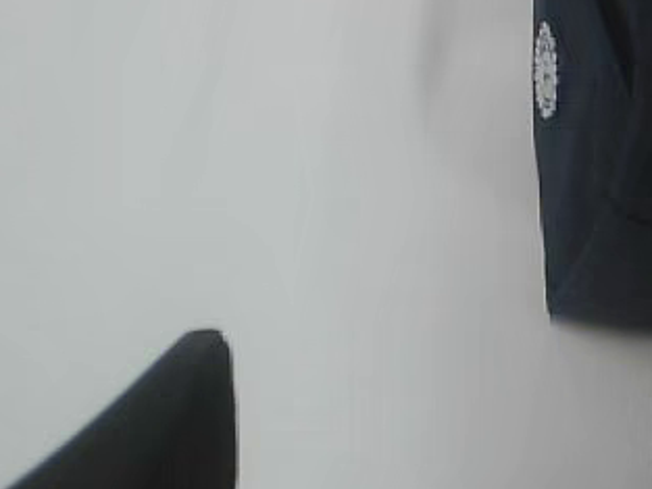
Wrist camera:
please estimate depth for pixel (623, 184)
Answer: 27.8cm
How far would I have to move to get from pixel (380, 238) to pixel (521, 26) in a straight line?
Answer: 12.1cm
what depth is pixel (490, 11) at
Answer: 44.2cm
